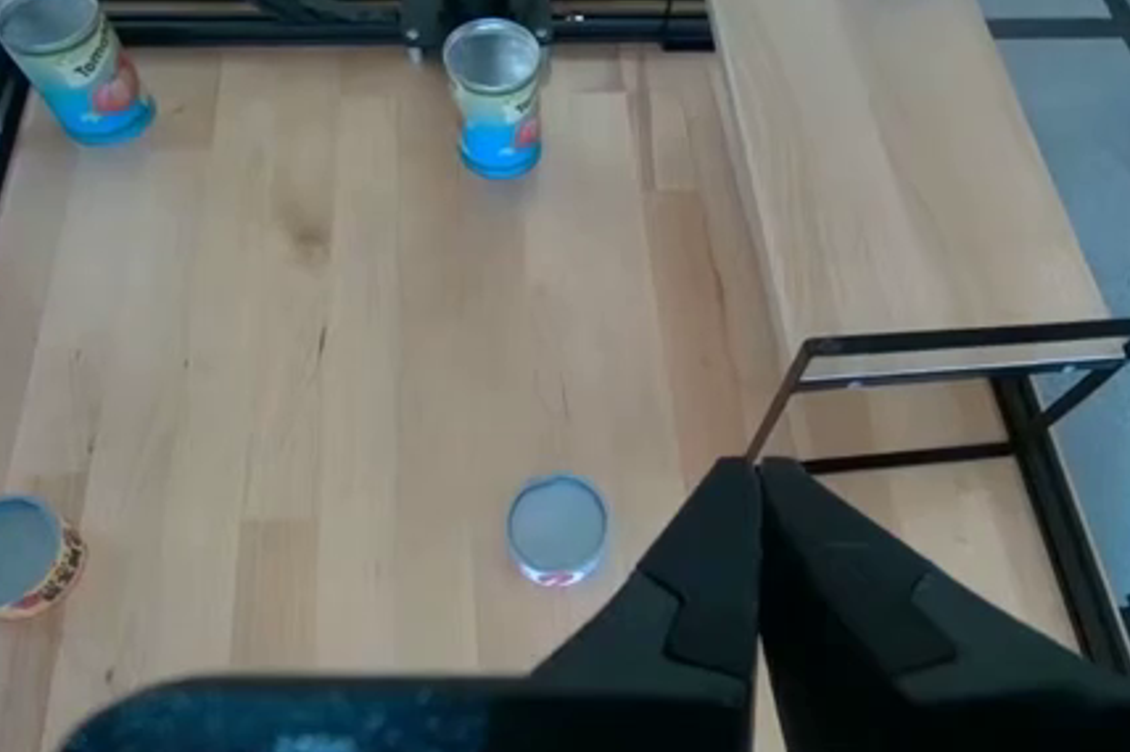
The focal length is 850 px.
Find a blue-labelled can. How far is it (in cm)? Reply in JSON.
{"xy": [51, 27], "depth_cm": 57.7}
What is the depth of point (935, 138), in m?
0.548
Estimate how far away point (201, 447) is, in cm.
55.0
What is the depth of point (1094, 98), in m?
1.978
